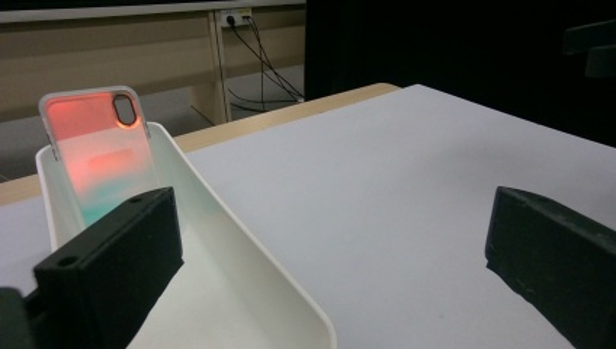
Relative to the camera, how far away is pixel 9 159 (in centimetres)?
165.1

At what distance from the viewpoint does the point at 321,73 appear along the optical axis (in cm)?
157.1

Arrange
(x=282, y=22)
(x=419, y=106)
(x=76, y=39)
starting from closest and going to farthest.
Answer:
1. (x=419, y=106)
2. (x=76, y=39)
3. (x=282, y=22)

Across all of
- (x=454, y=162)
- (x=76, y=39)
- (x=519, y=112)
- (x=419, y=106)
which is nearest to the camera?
(x=454, y=162)

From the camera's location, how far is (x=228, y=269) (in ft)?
0.827

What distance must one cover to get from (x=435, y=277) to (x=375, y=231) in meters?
0.071

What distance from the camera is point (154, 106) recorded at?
88.40 inches

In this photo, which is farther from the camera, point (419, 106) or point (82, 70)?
point (82, 70)

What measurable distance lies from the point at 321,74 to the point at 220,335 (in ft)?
4.871

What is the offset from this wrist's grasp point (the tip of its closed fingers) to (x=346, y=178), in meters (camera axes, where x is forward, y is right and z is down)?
(0.294, 0.040, -0.003)

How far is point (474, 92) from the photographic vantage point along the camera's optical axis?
1.012 m

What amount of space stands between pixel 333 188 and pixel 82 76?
1.481 meters

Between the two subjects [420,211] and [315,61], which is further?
[315,61]

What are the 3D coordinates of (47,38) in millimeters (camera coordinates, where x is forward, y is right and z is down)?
(1236, -1030, -539)

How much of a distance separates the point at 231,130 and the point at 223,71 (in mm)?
1326

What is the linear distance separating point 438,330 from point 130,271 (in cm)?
24.2

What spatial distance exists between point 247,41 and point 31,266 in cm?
167.6

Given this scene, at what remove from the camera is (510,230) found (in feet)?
0.269

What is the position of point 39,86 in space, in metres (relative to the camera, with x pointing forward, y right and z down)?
(1.294, -1.109, -0.366)

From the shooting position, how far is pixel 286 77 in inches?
82.58

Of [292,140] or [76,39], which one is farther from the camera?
[76,39]

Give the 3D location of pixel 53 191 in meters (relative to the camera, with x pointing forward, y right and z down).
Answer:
(0.240, -0.196, 0.013)

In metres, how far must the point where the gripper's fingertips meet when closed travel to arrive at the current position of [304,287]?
0.180

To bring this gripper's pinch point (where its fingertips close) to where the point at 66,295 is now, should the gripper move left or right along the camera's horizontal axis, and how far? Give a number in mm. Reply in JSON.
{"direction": "left", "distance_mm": 52}

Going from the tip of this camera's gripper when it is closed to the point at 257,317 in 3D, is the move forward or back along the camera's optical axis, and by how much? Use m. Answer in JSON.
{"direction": "forward", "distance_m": 0.119}

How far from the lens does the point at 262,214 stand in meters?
0.345

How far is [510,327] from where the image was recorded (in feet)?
0.801
